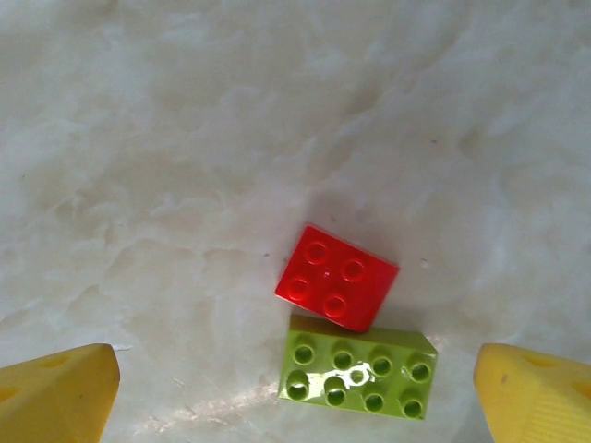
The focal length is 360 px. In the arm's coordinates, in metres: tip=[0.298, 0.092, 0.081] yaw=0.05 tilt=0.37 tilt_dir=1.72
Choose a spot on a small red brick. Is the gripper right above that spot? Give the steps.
Small red brick: at (337, 277)
Spot straight below the gripper: (301, 302)
Error right in the picture ≈ 0.014 m
Error up in the picture ≈ 0.010 m
Picture right, in the arm's axes = (cos(yaw), sin(yaw)) = (cos(0.05), sin(0.05)) = (0.999, 0.050)
Picture up, in the arm's axes = (-sin(yaw), cos(yaw)) = (-0.050, 0.999)
Move = error right × picture right + error up × picture up = 0.014 × (0.999, 0.050) + 0.010 × (-0.050, 0.999) = (0.013, 0.011) m
New position = tip + move = (0.298, 0.092) + (0.013, 0.011) = (0.311, 0.103) m
Length of the move = √(0.013² + 0.011²) = 0.017 m
Lined up (within 0.02 m)? 0.017 < 0.02, so yes
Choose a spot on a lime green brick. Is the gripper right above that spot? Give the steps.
Lime green brick: at (358, 369)
Spot straight below the gripper: (301, 302)
Error right in the picture ≈ 0.023 m
Error up in the picture ≈ -0.028 m
Picture right, in the arm's axes = (cos(yaw), sin(yaw)) = (cos(0.05), sin(0.05)) = (0.999, 0.050)
Picture up, in the arm's axes = (-sin(yaw), cos(yaw)) = (-0.050, 0.999)
Move = error right × picture right + error up × picture up = 0.023 × (0.999, 0.050) + (-0.028) × (-0.050, 0.999) = (0.024, -0.027) m
New position = tip + move = (0.298, 0.092) + (0.024, -0.027) = (0.322, 0.065) m
Length of the move = √(0.024² + (-0.027)²) = 0.036 m
Lined up (within 0.02 m)? 0.036 ≥ 0.02, so no
